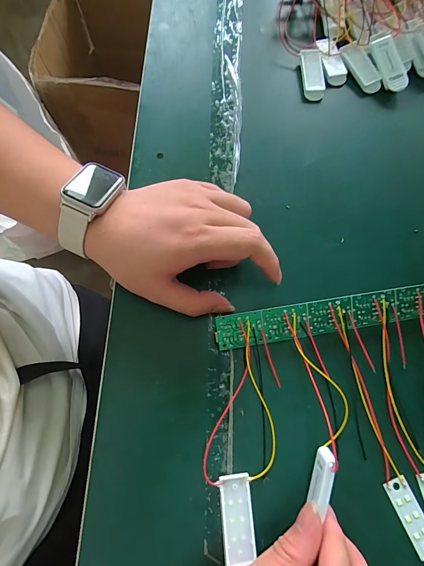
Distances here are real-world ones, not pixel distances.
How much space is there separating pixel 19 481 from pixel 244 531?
17.7cm

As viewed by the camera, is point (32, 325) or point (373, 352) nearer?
point (373, 352)

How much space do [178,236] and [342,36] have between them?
0.996ft

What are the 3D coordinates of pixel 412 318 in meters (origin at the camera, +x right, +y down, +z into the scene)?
(0.156, 0.028, 0.239)

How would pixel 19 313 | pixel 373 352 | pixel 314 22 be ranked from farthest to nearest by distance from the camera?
1. pixel 314 22
2. pixel 19 313
3. pixel 373 352

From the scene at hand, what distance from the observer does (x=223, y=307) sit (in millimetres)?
237

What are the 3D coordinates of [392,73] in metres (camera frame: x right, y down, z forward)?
(0.179, -0.208, 0.305)

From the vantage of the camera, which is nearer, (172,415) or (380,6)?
(172,415)

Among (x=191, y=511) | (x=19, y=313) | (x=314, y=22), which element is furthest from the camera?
(x=314, y=22)

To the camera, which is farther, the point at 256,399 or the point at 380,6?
the point at 380,6

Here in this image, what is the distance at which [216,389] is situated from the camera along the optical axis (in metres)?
0.231

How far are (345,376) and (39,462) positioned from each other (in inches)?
10.16

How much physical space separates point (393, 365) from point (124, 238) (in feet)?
0.727

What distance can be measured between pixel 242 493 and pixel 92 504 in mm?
101

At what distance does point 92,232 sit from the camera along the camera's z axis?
219 millimetres

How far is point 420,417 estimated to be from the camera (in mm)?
224

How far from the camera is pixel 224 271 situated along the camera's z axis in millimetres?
256

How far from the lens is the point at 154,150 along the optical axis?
0.962 feet

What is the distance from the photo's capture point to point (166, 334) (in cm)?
24.3

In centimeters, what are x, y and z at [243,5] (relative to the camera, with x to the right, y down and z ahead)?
(3.6, -31.9, 35.4)

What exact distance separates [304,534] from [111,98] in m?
0.668

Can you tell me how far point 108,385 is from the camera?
9.11 inches

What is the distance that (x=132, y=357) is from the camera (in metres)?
0.238
